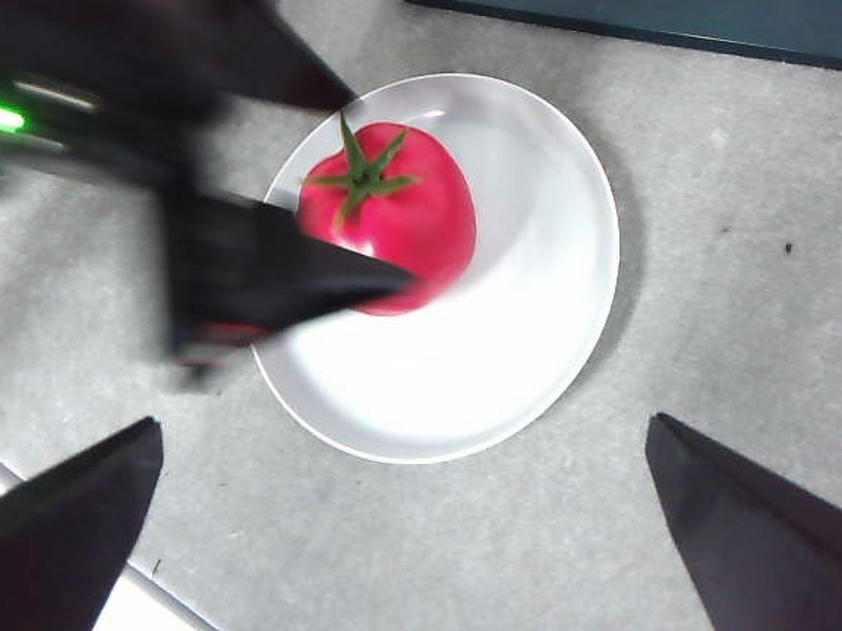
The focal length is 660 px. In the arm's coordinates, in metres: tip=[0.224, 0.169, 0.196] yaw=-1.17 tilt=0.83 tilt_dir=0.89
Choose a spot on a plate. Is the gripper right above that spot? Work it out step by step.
Plate: pixel (539, 295)
Where the gripper would land: (592, 477)
Gap right in the image ≈ -0.015 m
Gap up in the image ≈ 0.076 m
Image right, in the arm's axes = (cos(yaw), sin(yaw)) = (cos(-1.17), sin(-1.17)) = (0.390, -0.921)
Image up, in the arm's axes = (-sin(yaw), cos(yaw)) = (0.921, 0.390)
Move = gap right × image right + gap up × image up = -0.015 × (0.390, -0.921) + 0.076 × (0.921, 0.390) = (0.064, 0.043) m
New position = tip + move = (0.224, 0.169) + (0.064, 0.043) = (0.288, 0.212) m
Length of the move = √(0.064² + 0.043²) = 0.077 m
Lined up (within 0.02 m)? 0.077 ≥ 0.02, so no
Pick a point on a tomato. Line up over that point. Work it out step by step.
Tomato: pixel (394, 214)
Where the gripper would land: (592, 477)
Gap right in the image ≈ -0.051 m
Gap up in the image ≈ 0.092 m
Image right, in the arm's axes = (cos(yaw), sin(yaw)) = (cos(-1.17), sin(-1.17)) = (0.390, -0.921)
Image up, in the arm's axes = (-sin(yaw), cos(yaw)) = (0.921, 0.390)
Move = gap right × image right + gap up × image up = -0.051 × (0.390, -0.921) + 0.092 × (0.921, 0.390) = (0.065, 0.083) m
New position = tip + move = (0.224, 0.169) + (0.065, 0.083) = (0.289, 0.252) m
Length of the move = √(0.065² + 0.083²) = 0.105 m
Lined up before moving (within 0.02 m)? 0.105 ≥ 0.02, so no
